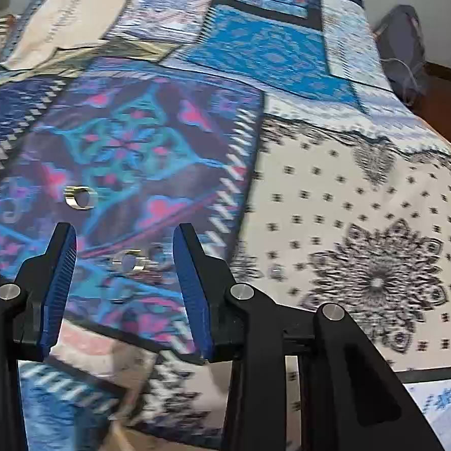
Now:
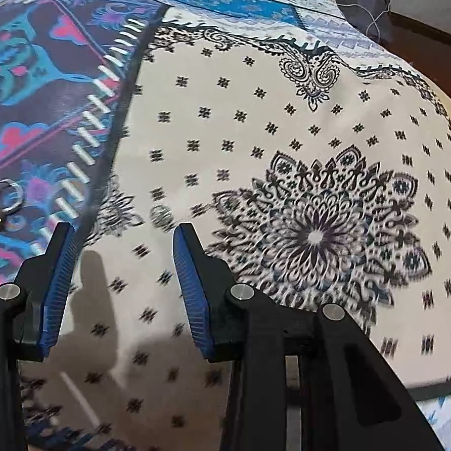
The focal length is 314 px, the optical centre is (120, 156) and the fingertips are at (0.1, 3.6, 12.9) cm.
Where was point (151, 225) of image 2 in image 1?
[268, 277]
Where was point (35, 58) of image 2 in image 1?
[172, 140]
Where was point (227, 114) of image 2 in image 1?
[318, 195]
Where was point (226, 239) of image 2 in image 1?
[320, 286]
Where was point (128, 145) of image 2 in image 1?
[251, 219]
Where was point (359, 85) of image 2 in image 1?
[407, 170]
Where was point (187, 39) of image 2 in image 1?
[289, 132]
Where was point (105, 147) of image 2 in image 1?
[237, 220]
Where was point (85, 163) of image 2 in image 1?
[221, 232]
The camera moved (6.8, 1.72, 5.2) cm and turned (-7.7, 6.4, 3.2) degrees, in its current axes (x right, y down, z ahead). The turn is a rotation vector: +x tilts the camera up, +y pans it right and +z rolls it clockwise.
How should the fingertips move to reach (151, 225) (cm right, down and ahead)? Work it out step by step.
Same point in image 1: (268, 277)
Lens distortion: too large to triangulate
Depth by eye ≈ 15.2 cm
Right of the camera = (x − centre x) × depth / focal length = (151 − 120) × 15.2 / 314 = 1.5 cm
Down from the camera = (y − centre y) × depth / focal length = (225 − 156) × 15.2 / 314 = 3.3 cm
Offset = (right, down, depth) − fingertips = (1.5, 3.3, 15.2) − (0.1, 3.6, 12.9) = (1.4, -0.3, 2.3) cm
Would closing now pinch that exact spot? no
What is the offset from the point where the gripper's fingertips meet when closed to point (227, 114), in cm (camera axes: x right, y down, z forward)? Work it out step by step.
Same point in image 1: (318, 195)
Lens distortion: too large to triangulate
Depth by eye ≈ 16.5 cm
Right of the camera ≈ 5.9 cm
Down from the camera ≈ -2.3 cm
Offset = (right, down, depth) − fingertips = (5.9, -2.3, 16.5) − (0.1, 3.6, 12.9) = (5.8, -5.9, 3.6) cm
Would closing now pinch that exact spot? no
